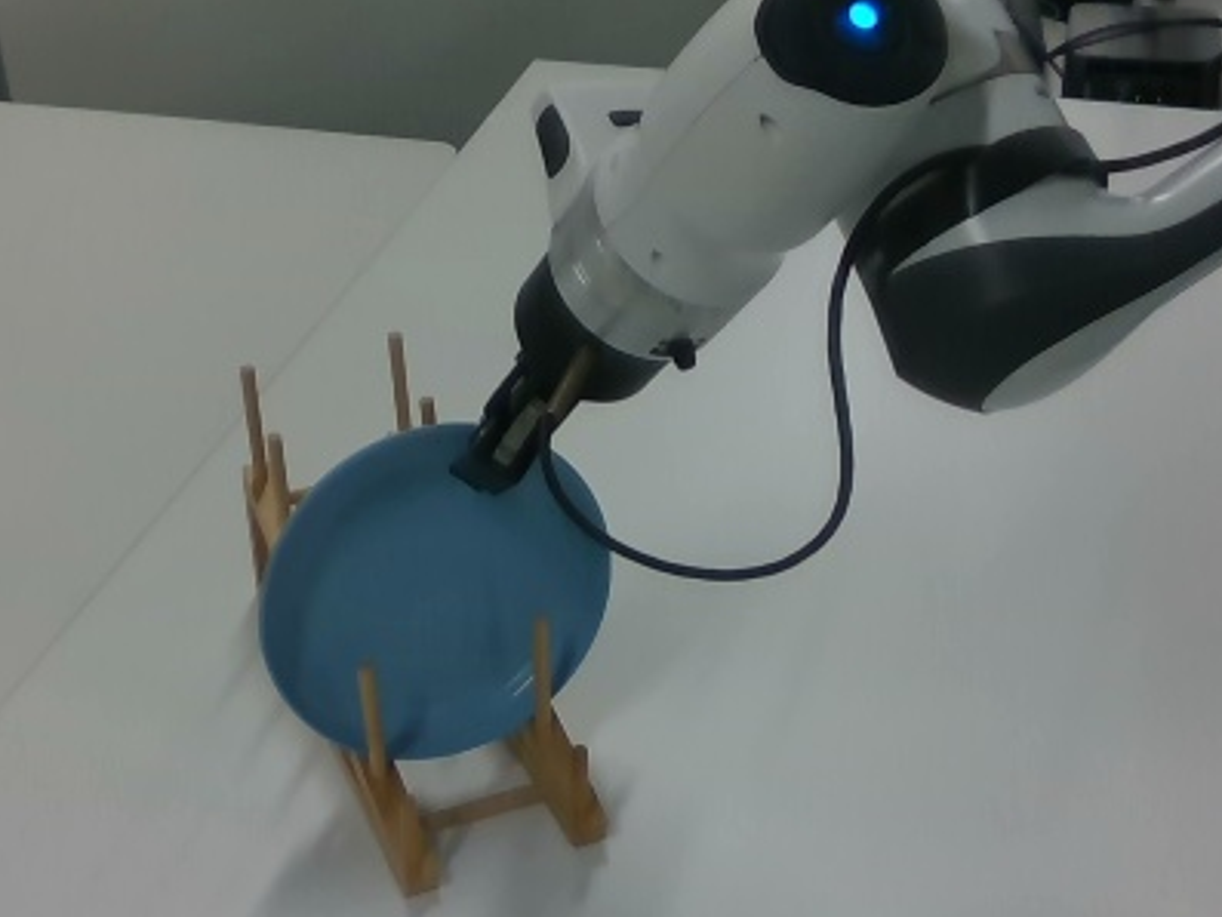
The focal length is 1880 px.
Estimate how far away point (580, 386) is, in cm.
84.1
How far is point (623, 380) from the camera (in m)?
0.83
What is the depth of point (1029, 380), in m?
0.73
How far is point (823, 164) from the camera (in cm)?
68.1
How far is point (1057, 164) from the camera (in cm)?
72.0
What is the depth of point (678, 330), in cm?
78.3
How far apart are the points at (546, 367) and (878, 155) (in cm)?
20.0
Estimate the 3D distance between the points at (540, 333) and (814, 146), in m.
0.19
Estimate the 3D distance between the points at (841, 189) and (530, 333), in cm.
18.0
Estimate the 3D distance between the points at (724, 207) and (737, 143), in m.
0.03
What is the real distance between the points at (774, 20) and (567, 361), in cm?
20.4
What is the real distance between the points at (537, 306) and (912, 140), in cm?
18.0
